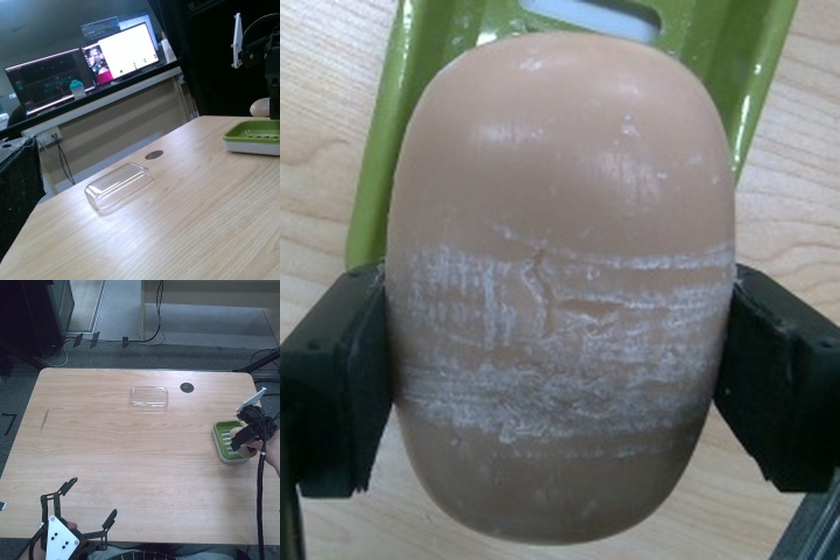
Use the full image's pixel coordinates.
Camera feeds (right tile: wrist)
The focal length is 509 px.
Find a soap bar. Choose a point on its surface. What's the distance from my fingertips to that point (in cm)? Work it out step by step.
Where the fingertips would meet: at (560, 309), depth ≈ 11.2 cm
Soap bar: at (561, 292), depth ≈ 6.9 cm
Ahead = object depth − fingertip depth = 6.9 − 11.2 = -4.3 cm
Right of the fingertips ≈ -0.3 cm
Down from the fingertips ≈ -0.5 cm
Distance = √(ahead² + right² + down²) = √((-4.3)² + (-0.3)² + (-0.5)²) = 4.3 cm
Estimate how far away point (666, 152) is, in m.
0.068
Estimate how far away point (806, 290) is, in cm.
17.1
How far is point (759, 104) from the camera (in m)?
0.130
